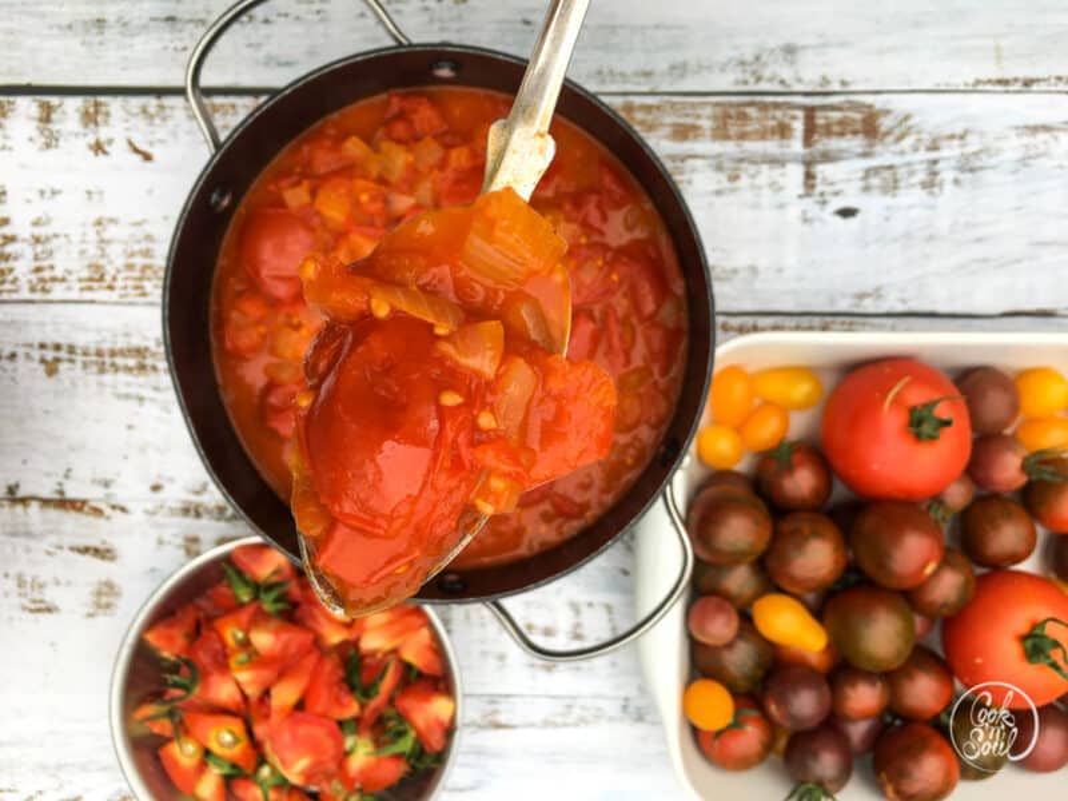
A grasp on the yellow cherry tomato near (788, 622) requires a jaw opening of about 0.022 m.
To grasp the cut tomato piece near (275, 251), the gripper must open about 0.040 m.
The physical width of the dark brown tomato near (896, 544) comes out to 0.040 m.
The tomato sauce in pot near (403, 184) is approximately 0.211 m in width.
